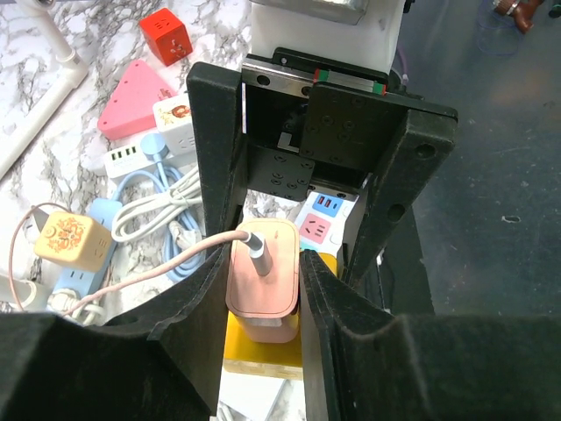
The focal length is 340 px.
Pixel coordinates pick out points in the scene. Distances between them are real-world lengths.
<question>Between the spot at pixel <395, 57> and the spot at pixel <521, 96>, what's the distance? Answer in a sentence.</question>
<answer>A straight line from the spot at pixel <395, 57> to the spot at pixel <521, 96> would be 8.6 in long.</answer>
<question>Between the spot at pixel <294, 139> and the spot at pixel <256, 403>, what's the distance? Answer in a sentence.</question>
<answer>A straight line from the spot at pixel <294, 139> to the spot at pixel <256, 403> would be 11.9 in long.</answer>
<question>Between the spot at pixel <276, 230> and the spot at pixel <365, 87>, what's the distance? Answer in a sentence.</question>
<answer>A straight line from the spot at pixel <276, 230> to the spot at pixel <365, 87> would be 2.7 in long.</answer>
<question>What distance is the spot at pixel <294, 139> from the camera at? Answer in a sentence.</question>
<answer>The distance between the camera and the spot at pixel <294, 139> comes out to 7.2 in.</answer>
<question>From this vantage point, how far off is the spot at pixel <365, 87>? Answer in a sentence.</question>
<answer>Relative to the camera, the spot at pixel <365, 87> sits at a depth of 5.5 in.</answer>
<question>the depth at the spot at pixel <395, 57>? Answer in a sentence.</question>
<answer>Seen from the camera, the spot at pixel <395, 57> lies at a depth of 24.1 in.</answer>
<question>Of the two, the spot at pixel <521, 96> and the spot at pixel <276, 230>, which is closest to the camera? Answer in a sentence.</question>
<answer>Between the spot at pixel <521, 96> and the spot at pixel <276, 230>, the one that comes first in depth is the spot at pixel <276, 230>.</answer>
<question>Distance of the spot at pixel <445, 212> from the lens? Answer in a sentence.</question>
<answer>The camera is separated from the spot at pixel <445, 212> by 19.1 in.</answer>
